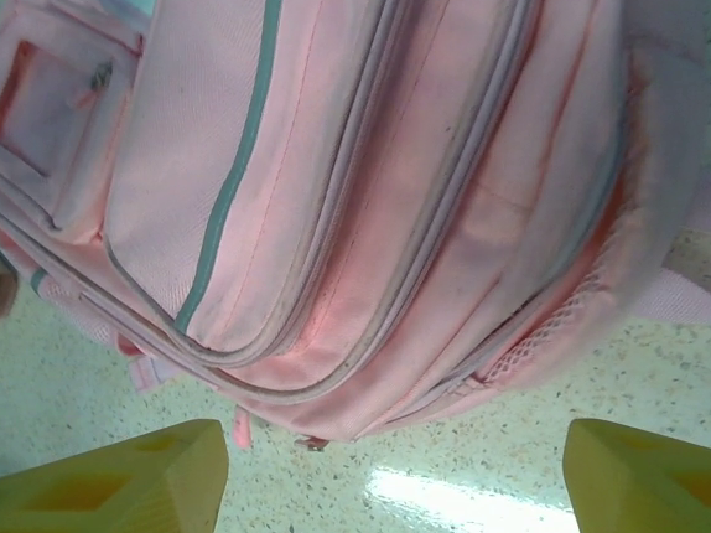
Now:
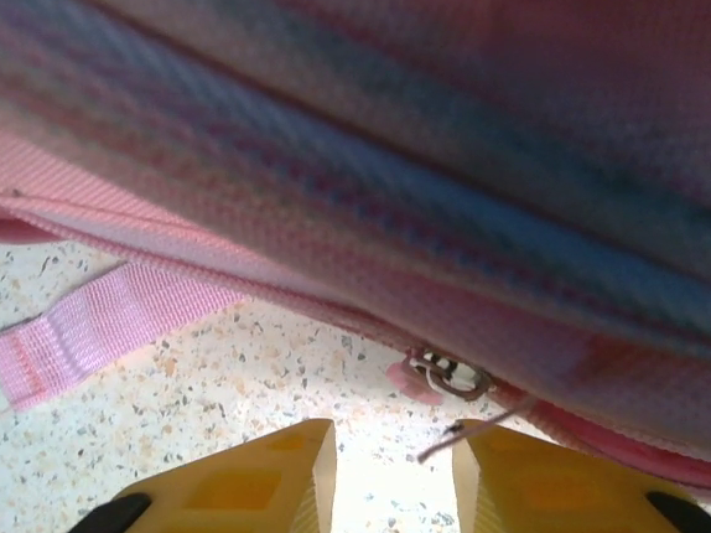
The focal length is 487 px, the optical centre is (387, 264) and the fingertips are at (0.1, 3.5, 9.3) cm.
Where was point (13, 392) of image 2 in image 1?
[136, 388]
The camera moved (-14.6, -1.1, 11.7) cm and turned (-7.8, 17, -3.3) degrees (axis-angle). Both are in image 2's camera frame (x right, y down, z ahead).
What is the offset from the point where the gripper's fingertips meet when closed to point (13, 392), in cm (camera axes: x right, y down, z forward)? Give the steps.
In image 1: (136, 388)
Lens distortion: small
Without the rotation = (136, 388) rotated by (7.8, -17, 3.3) degrees = (-84, 318)
Disparity in x = -84 − 13 = -97 px
Pixels from centre = -84 − 387 = -471 px
Depth = (focal length × move right − pixels from centre × move ahead) ÷ disparity = (487 × (-14.6) − (-471) × 11.7) ÷ (-97) = (-7110.2 − (-5510.7)) ÷ (-97) = -1599.5 ÷ (-97) = 16.5 cm
Right of the camera ≈ -12.9 cm
Down from the camera ≈ 4.4 cm
Offset = (right, down, depth) − fingertips = (-12.9, 4.4, 16.5) − (0.1, 3.5, 9.3) = (-13.0, 0.9, 7.2) cm
Would closing now pinch that exact spot? no
